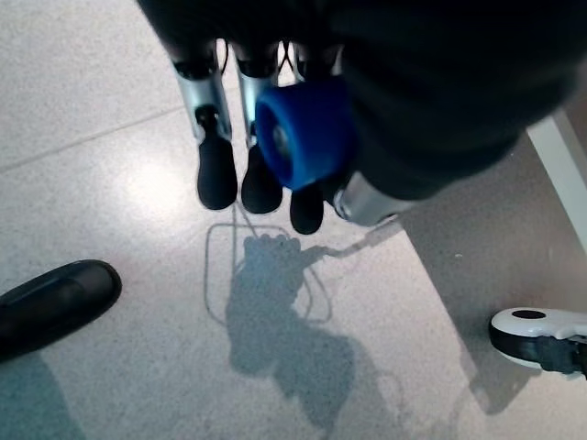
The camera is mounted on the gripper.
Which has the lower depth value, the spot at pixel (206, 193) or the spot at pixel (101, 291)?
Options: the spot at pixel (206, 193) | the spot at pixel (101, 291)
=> the spot at pixel (206, 193)
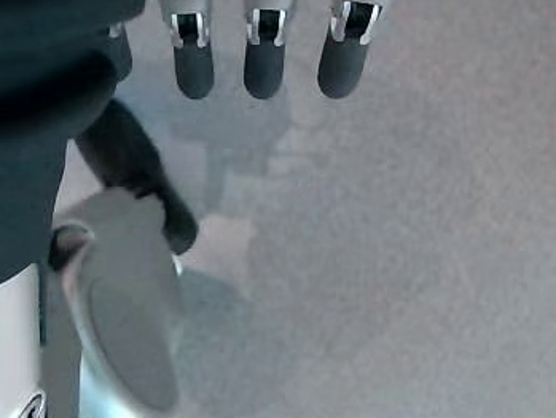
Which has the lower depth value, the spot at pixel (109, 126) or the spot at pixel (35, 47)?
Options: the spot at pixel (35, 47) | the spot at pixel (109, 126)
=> the spot at pixel (35, 47)
